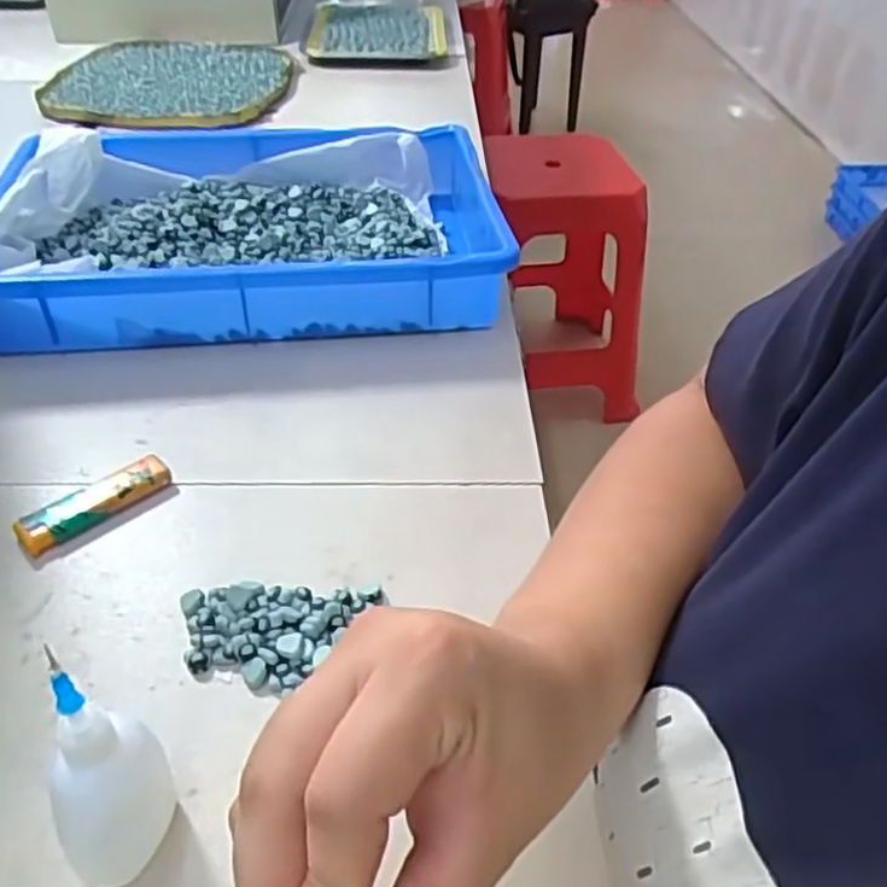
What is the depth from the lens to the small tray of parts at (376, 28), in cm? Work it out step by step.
Edges: (308, 35), (446, 35)
Physical size across the line of sight ≈ 18.4 cm
Apparent size = 446 - 308 = 138 px
Focal length ≈ 810 px
Distance = focal length × physical size / apparent size = 810 × 18.4 / 138 = 108.0 cm
